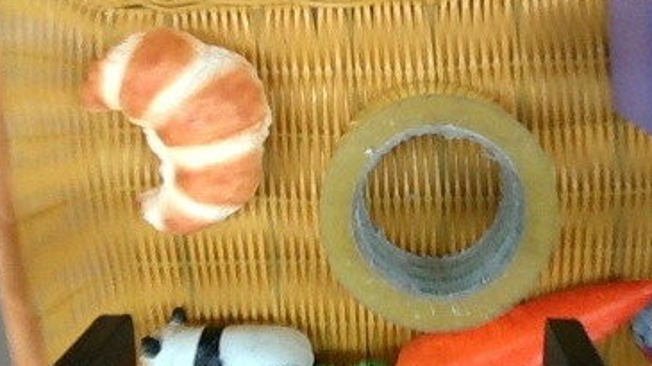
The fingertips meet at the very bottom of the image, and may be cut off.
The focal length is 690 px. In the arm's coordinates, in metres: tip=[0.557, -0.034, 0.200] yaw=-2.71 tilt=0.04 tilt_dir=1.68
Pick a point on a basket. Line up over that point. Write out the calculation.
Basket: pixel (359, 8)
Spot straight below the gripper: (364, 190)
Error right in the image ≈ -0.002 m
Error up in the image ≈ 0.084 m
Image right, in the arm's axes = (cos(yaw), sin(yaw)) = (cos(-2.71), sin(-2.71)) = (-0.908, -0.418)
Image up, in the arm's axes = (-sin(yaw), cos(yaw)) = (0.418, -0.908)
Move = error right × image right + error up × image up = -0.002 × (-0.908, -0.418) + 0.084 × (0.418, -0.908) = (0.037, -0.075) m
New position = tip + move = (0.557, -0.034) + (0.037, -0.075) = (0.594, -0.109) m
Length of the move = √(0.037² + (-0.075)²) = 0.084 m
Already lined up (within 0.02 m)? 0.084 ≥ 0.02, so no
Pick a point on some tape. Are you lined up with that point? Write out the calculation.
Tape: pixel (454, 290)
Spot straight below the gripper: (364, 190)
Error right in the image ≈ 0.042 m
Error up in the image ≈ -0.051 m
Image right, in the arm's axes = (cos(yaw), sin(yaw)) = (cos(-2.71), sin(-2.71)) = (-0.908, -0.418)
Image up, in the arm's axes = (-sin(yaw), cos(yaw)) = (0.418, -0.908)
Move = error right × image right + error up × image up = 0.042 × (-0.908, -0.418) + (-0.051) × (0.418, -0.908) = (-0.059, 0.029) m
New position = tip + move = (0.557, -0.034) + (-0.059, 0.029) = (0.498, -0.005) m
Length of the move = √((-0.059)² + 0.029²) = 0.066 m
Lined up (within 0.02 m)? 0.066 ≥ 0.02, so no
